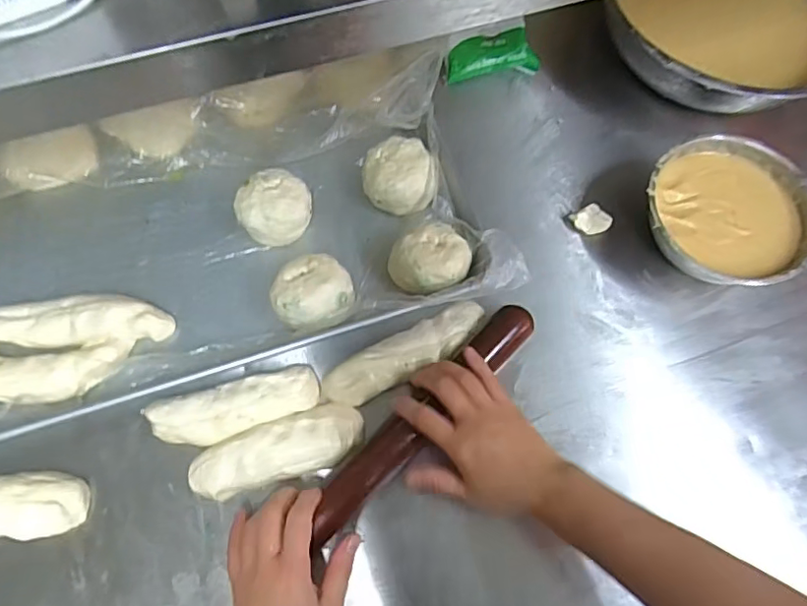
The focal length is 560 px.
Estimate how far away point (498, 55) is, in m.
0.675
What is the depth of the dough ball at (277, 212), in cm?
58.4
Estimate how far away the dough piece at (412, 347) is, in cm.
54.7
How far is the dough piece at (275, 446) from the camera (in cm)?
51.2
